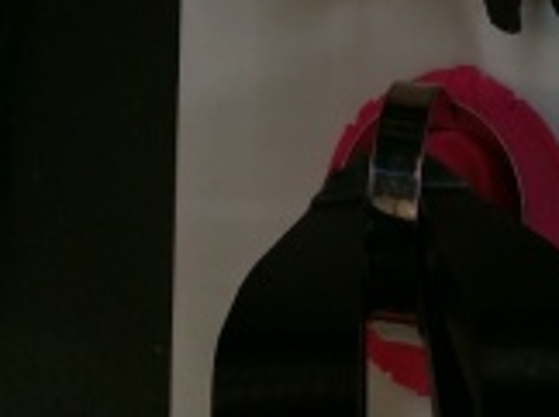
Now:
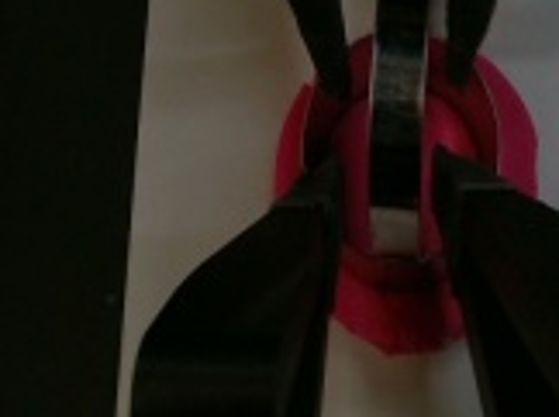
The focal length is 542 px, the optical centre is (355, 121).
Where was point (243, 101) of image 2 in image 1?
[292, 121]
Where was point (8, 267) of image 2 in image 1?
[71, 263]
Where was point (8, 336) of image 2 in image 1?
[76, 328]
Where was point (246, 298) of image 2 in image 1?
on the gripper
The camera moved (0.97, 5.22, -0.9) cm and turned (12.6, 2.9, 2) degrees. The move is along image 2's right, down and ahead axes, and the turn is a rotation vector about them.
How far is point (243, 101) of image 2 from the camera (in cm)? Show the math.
Same point in image 1: (292, 121)
Lens distortion: small
Corrected for the turn = (292, 121) rotated by (-12.6, -2.9, -2) degrees = (264, 245)
Parallax in y = 245 − 101 = 144 px
Pixels from centre = 245 − 121 = 124 px
Depth = (focal length × move down − pixels from centre × move ahead) / parallax = (542 × 5.22 − 124 × (-0.9)) / 144 = (2829.24 − (-111.6)) / 144 = 2940.84 / 144 = 20.4 cm
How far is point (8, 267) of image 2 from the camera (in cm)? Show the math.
Same point in image 1: (71, 263)
Lens distortion: small, but non-square pixels can throw off triangulation
Depth by eye ≈ 20.9 cm
